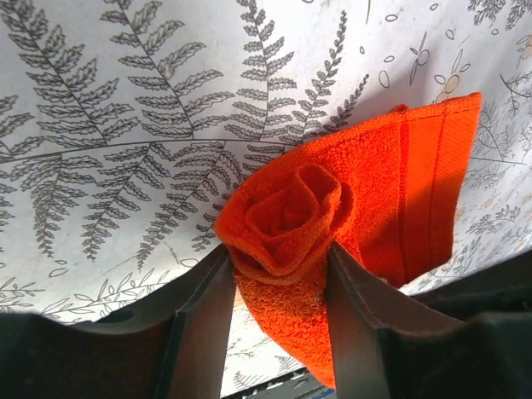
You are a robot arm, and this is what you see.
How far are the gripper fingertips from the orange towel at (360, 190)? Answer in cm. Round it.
Distance is 4 cm.
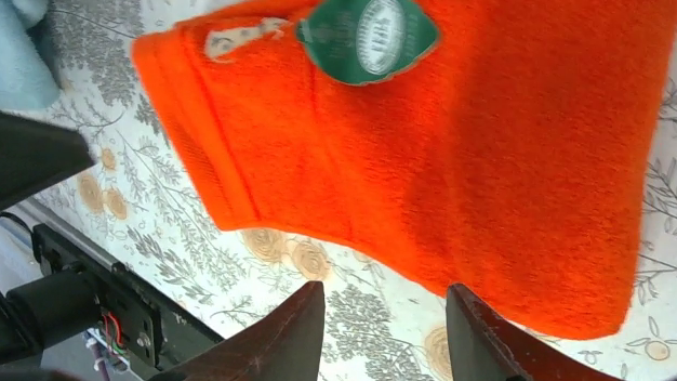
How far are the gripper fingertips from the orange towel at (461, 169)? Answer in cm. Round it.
Distance is 7 cm.
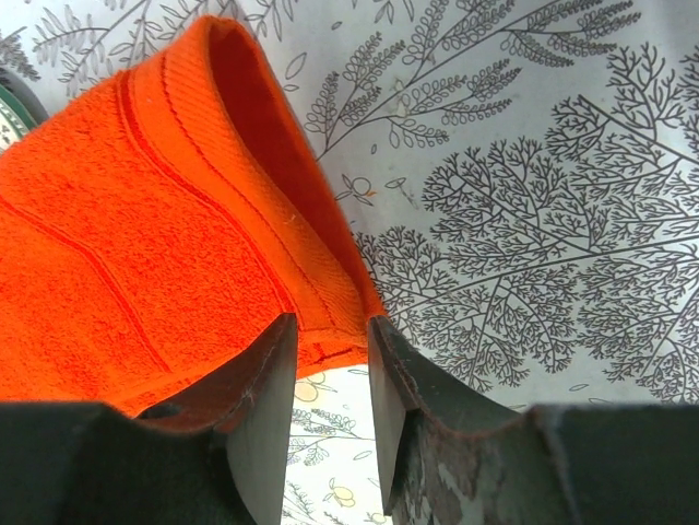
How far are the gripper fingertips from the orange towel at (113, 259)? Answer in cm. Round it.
Distance is 9 cm.
